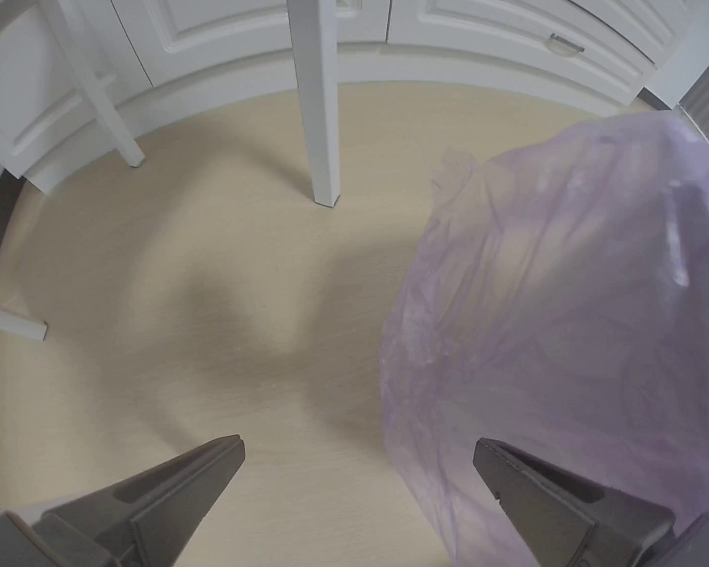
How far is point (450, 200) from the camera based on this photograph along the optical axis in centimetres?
32.9

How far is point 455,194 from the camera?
33.4cm

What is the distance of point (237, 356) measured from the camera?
24.1 centimetres

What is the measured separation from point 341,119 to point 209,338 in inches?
14.95

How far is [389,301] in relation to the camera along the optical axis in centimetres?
27.0

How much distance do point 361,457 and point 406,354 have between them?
0.366 ft

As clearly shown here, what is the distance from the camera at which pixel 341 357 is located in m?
0.245

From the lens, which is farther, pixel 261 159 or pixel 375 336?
pixel 261 159

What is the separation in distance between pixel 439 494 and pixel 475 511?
49mm

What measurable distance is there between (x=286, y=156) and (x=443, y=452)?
0.419 m

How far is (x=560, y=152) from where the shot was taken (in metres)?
0.398

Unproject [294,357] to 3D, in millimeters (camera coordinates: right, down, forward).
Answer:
(-60, 73, 243)

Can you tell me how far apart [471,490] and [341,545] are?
14.3 cm

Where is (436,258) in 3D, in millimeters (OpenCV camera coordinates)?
(96, -31, 294)

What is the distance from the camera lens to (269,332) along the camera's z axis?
25.2cm

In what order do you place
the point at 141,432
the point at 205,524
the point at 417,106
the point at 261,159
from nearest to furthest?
the point at 205,524
the point at 141,432
the point at 261,159
the point at 417,106

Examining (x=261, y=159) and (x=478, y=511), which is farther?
(x=261, y=159)

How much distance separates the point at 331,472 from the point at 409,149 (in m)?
0.426

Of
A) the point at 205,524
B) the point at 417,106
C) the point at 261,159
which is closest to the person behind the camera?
the point at 205,524

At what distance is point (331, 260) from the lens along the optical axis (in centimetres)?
28.6

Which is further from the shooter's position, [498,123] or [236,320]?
[498,123]

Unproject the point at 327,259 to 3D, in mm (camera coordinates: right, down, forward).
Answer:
(-30, -27, 286)

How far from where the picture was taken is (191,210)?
31.2 centimetres
